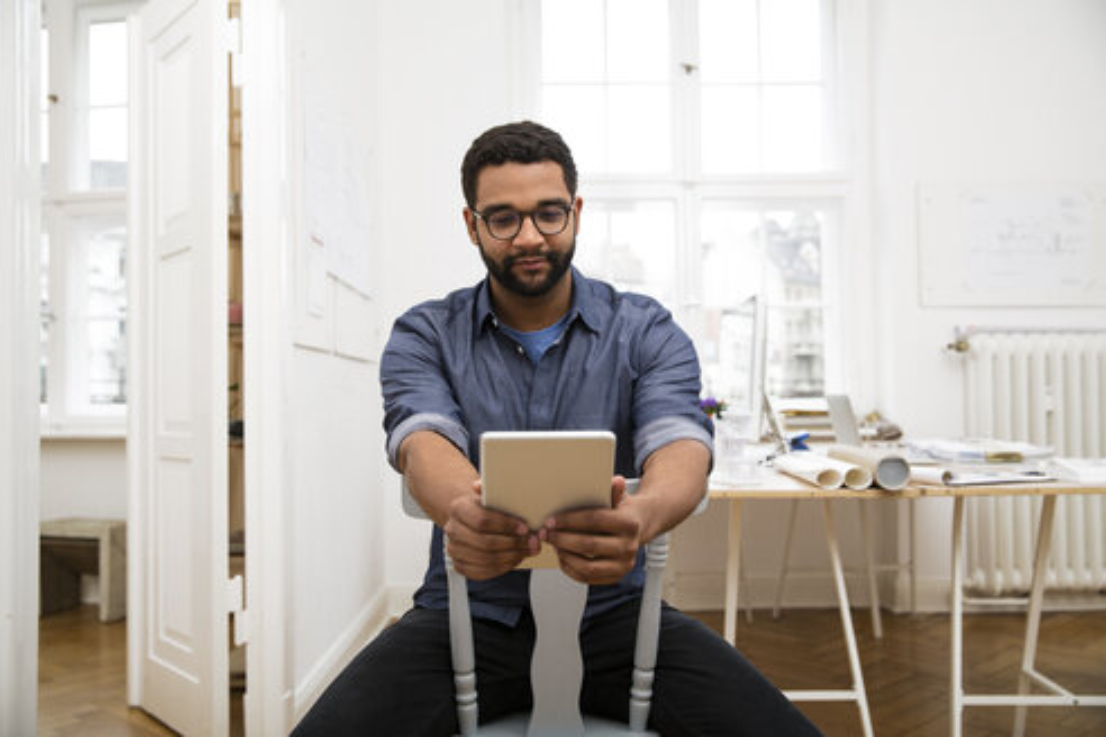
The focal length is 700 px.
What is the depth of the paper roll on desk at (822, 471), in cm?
171.4
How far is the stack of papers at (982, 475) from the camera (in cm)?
175.9
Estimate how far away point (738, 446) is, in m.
1.864
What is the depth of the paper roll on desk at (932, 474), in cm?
176.1
